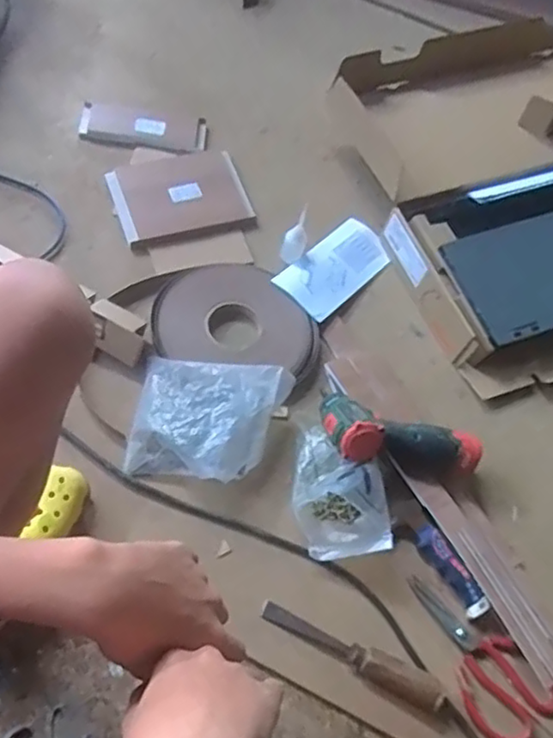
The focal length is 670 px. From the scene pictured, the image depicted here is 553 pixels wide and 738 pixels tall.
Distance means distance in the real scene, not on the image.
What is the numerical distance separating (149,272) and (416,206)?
428 mm

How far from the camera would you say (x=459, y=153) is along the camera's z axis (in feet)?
3.761

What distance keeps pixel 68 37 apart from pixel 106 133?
23.4cm

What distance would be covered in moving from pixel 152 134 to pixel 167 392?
0.503m

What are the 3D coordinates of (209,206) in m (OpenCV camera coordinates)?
(-0.112, -0.258, 1.088)

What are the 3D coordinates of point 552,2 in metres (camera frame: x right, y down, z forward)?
(0.546, -0.734, 1.472)

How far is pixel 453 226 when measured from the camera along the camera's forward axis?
108.7cm

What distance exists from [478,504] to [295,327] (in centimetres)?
35.7

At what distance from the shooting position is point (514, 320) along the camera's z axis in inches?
40.23

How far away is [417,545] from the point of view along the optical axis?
888mm

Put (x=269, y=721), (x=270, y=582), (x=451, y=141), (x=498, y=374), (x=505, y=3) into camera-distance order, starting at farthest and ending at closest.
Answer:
(x=505, y=3) → (x=451, y=141) → (x=498, y=374) → (x=270, y=582) → (x=269, y=721)

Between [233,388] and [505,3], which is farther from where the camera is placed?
[505,3]

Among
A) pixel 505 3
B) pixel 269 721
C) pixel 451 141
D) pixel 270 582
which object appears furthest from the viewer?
pixel 505 3

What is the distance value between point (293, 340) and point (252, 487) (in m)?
0.234

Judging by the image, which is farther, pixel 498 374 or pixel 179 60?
pixel 179 60

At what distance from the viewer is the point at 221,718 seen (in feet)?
1.015

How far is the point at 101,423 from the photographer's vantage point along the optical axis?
2.953 ft

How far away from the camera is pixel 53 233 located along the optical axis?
103.9cm

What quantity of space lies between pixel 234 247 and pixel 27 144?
402 mm

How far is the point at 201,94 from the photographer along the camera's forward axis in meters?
1.192

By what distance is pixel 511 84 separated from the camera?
48.74 inches

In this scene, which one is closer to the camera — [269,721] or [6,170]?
[269,721]

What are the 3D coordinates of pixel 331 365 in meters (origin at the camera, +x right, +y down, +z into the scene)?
(0.077, -0.003, 1.001)
